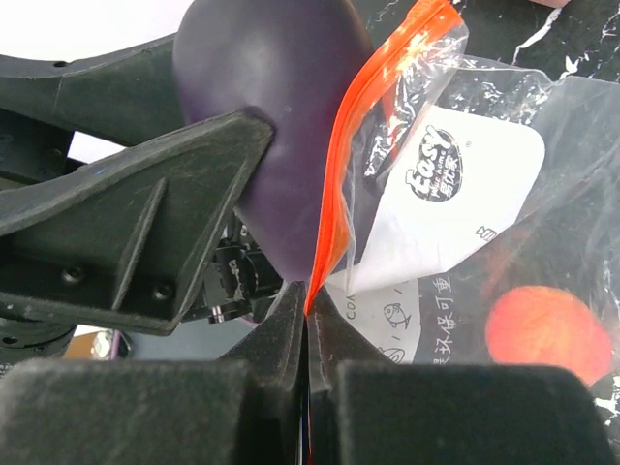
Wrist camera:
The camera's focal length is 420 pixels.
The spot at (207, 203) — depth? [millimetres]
139
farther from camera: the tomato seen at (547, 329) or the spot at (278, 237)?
tomato seen at (547, 329)
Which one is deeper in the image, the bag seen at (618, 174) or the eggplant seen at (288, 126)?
bag
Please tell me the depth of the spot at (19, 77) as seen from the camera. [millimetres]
174
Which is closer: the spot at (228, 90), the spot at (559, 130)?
spot at (228, 90)
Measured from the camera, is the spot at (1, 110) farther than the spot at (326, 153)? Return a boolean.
True
